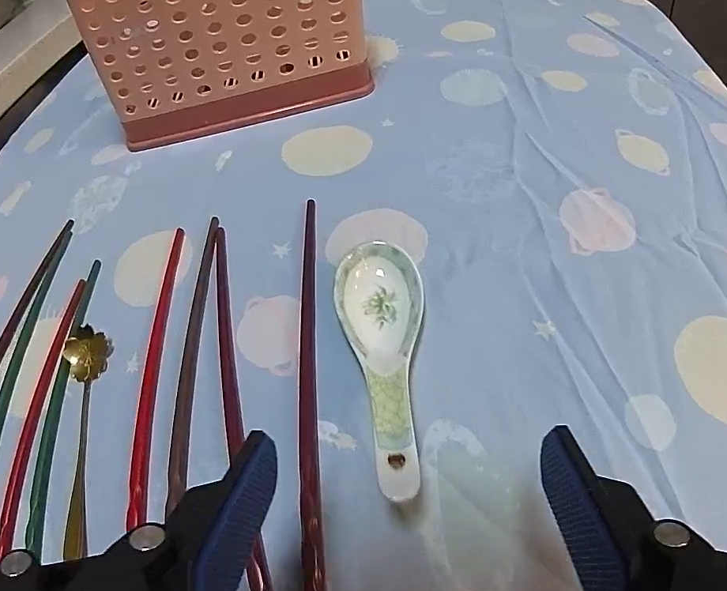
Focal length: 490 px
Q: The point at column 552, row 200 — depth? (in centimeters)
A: Approximately 23.6 cm
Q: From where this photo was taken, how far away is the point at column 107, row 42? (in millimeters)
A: Approximately 253 mm
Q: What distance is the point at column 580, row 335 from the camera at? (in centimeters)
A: Approximately 19.0 cm
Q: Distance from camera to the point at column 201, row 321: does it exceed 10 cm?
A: Yep
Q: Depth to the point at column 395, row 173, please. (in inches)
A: Approximately 10.3 in
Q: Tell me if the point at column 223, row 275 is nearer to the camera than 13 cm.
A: Nope
